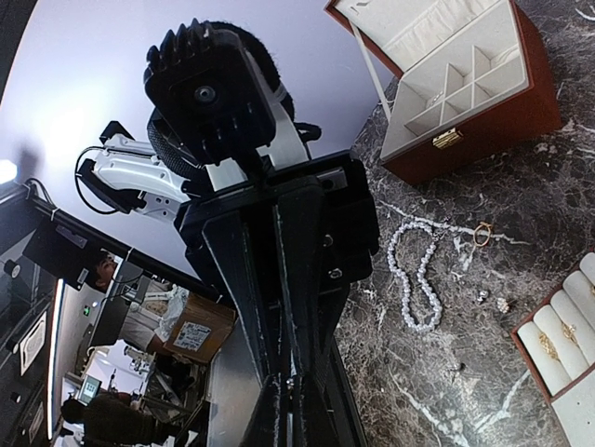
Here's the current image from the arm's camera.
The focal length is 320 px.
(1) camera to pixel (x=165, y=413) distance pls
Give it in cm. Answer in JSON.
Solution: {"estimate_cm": 274}
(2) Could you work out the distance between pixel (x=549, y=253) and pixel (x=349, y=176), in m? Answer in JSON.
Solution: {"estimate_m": 0.18}
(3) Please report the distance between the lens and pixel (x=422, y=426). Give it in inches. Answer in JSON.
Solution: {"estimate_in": 9}
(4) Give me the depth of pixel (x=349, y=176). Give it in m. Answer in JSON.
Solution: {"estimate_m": 0.15}
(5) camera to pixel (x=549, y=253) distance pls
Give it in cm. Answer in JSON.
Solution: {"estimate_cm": 19}
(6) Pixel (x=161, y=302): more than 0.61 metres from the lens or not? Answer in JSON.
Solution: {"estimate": true}
